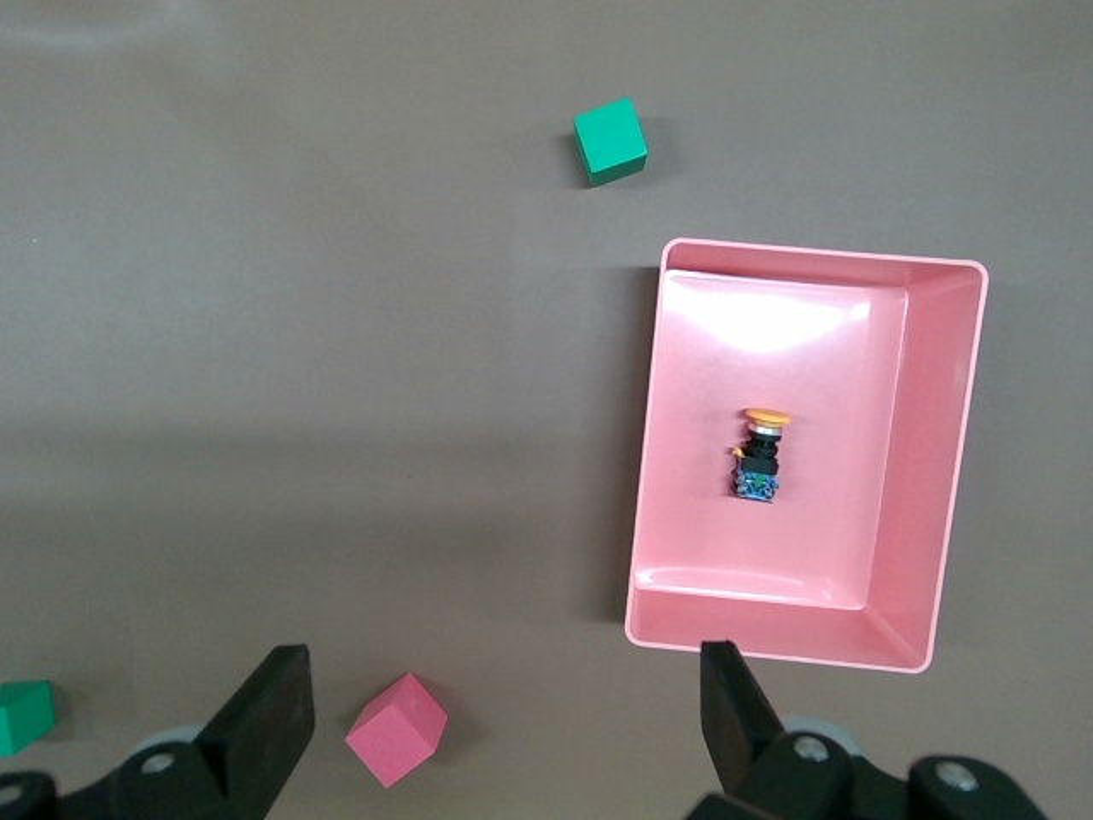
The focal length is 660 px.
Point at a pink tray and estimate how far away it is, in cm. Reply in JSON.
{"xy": [856, 342], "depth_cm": 58.5}
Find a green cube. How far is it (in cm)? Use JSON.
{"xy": [608, 128], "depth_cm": 53.9}
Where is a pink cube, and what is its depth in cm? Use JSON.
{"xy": [397, 733], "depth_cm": 58.9}
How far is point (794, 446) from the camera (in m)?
0.599
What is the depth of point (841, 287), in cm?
58.1
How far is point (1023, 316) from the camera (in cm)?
57.4
